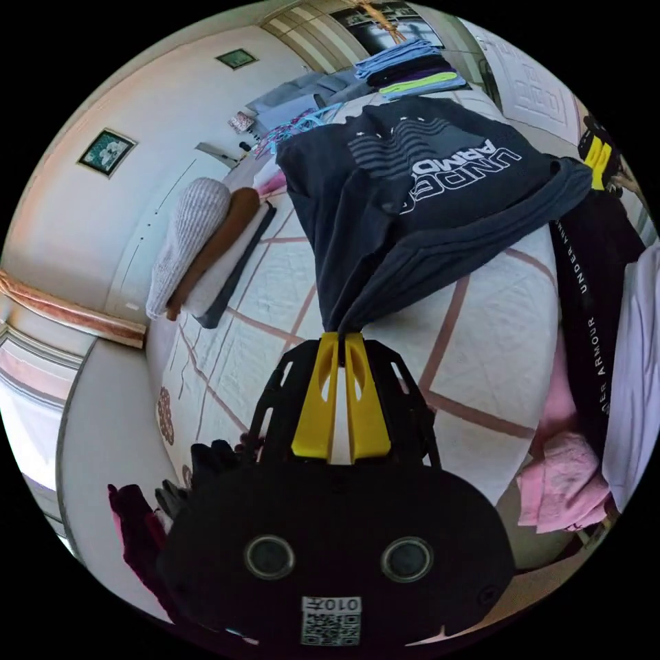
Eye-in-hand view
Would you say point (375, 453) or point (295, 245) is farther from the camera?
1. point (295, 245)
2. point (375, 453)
1.

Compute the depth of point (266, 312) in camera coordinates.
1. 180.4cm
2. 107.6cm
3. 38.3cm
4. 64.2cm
3.

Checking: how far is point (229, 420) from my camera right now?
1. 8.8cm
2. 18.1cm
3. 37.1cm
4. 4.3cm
3.

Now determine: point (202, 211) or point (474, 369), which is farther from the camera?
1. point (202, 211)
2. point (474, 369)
1.

